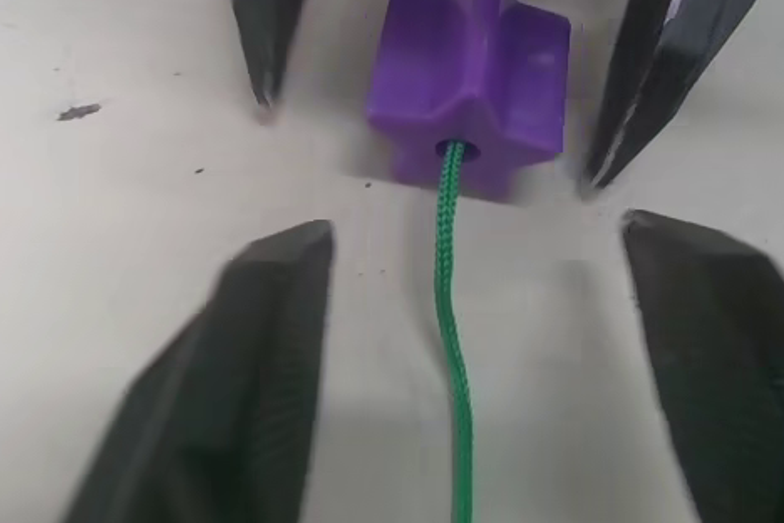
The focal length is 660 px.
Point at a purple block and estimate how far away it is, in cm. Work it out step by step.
Position in the image: (471, 61)
Edge pixels: (376, 68), (565, 82)
Size in the image = √((565 − 376)² + (82 − 68)²) = 190 px
True size ≈ 2.9 cm
Depth = focal length × true size / size in the image = 660 × 2.9 / 190 = 10.1 cm
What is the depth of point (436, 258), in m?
0.109
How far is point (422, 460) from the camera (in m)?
0.095
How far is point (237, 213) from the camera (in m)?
0.114
